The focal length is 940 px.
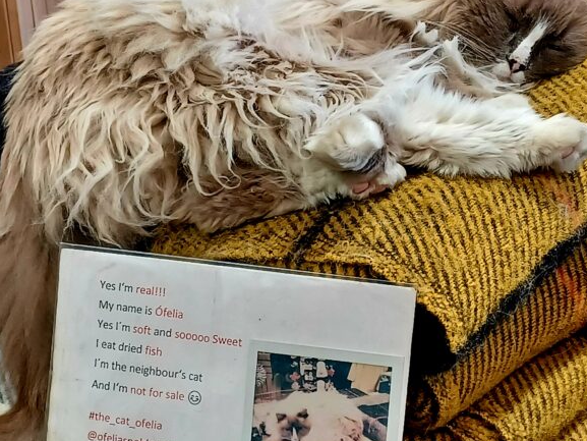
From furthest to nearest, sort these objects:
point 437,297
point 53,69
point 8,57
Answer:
1. point 8,57
2. point 53,69
3. point 437,297

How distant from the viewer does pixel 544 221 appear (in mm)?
1140

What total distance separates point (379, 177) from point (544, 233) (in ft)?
0.70

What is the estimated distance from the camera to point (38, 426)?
120cm

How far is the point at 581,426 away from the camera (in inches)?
47.7

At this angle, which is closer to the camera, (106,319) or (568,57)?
(106,319)

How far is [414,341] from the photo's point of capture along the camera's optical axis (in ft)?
3.46

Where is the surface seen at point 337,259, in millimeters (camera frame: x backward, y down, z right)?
(-1054, 44, 49)

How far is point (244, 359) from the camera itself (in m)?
1.07

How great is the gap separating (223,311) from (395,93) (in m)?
0.36

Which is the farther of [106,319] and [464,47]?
[464,47]

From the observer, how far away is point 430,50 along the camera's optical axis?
4.30 ft

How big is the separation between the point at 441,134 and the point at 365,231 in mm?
185

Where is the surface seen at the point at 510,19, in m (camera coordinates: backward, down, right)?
(-1.37, -0.29, 0.32)

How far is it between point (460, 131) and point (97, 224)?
463 mm

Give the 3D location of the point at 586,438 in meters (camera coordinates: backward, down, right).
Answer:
(-1.19, 0.28, 0.38)

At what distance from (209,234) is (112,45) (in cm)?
28

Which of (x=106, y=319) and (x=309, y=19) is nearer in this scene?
(x=106, y=319)

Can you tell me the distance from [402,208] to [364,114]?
0.13 meters

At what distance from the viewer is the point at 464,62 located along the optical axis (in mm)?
1343

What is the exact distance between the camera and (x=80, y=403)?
3.66 ft

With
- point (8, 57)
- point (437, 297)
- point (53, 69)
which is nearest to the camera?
point (437, 297)

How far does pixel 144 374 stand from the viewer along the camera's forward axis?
1098 mm
